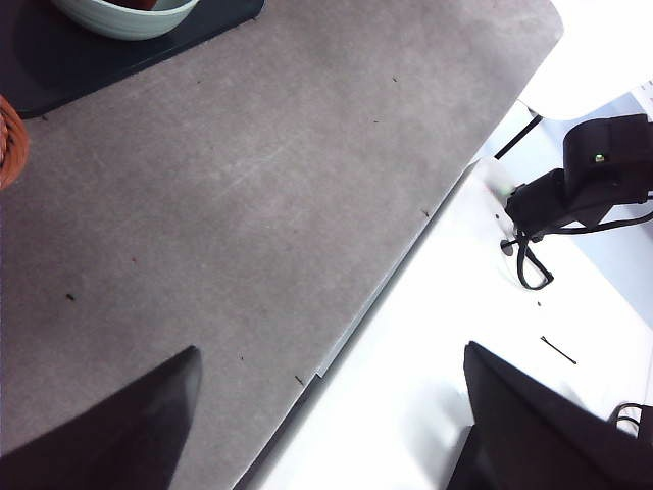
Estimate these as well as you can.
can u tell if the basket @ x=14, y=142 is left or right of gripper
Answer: Left.
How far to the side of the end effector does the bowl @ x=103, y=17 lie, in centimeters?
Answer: Left: 15.3 cm.
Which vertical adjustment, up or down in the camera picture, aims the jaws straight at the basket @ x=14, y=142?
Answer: Up.
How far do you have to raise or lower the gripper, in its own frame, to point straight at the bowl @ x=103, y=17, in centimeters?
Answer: Up: 10.4 cm.
